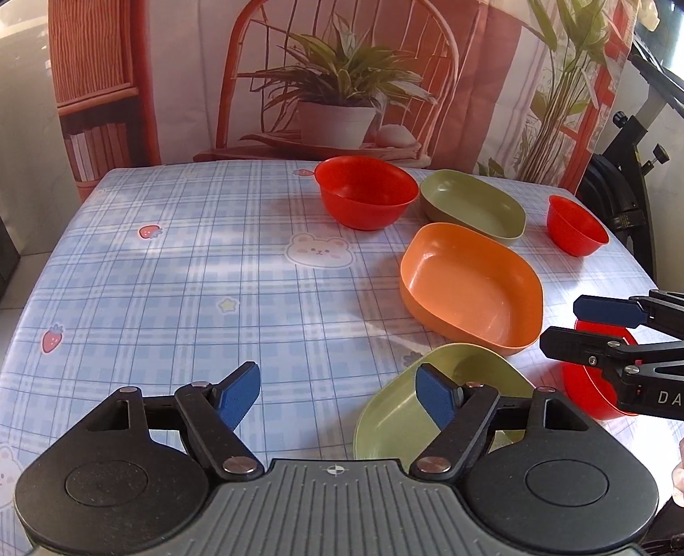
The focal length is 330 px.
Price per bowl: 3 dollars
- Which is further off, pixel <148, 116> or pixel <417, 135>? Format: JSON
- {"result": "pixel <417, 135>"}
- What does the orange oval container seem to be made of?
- Shiny plastic
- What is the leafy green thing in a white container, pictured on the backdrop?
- It is a potted plant.
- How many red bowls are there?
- Three
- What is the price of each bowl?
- 3 dollars
